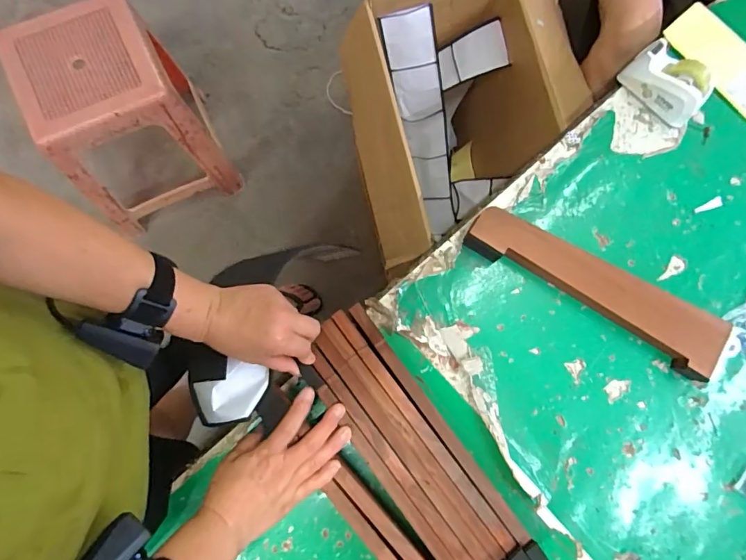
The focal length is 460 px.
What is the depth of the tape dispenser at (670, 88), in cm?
64.2
